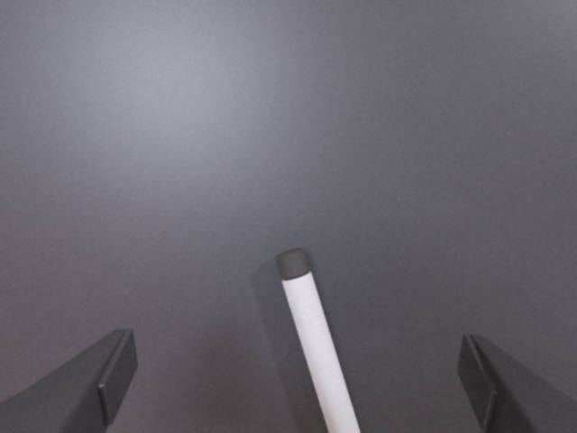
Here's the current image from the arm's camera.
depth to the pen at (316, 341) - 171 millimeters
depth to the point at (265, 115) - 177 millimeters
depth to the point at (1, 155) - 178 millimeters
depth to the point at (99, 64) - 176 millimeters
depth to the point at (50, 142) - 177 millimeters
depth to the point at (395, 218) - 179 millimeters
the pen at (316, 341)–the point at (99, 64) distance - 124 millimeters
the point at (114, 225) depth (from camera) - 179 millimeters
